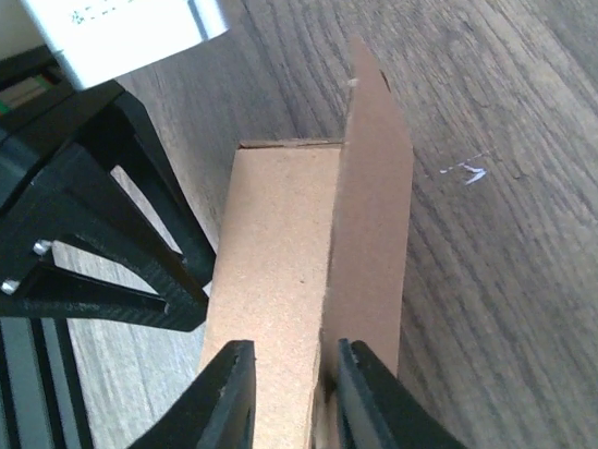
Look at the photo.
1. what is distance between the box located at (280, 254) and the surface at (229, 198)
Roughly 2.9 cm
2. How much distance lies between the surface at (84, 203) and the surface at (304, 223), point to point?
Roughly 7.0 cm
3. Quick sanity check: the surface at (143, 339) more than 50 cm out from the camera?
No
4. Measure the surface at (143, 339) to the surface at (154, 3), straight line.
Roughly 21.3 cm
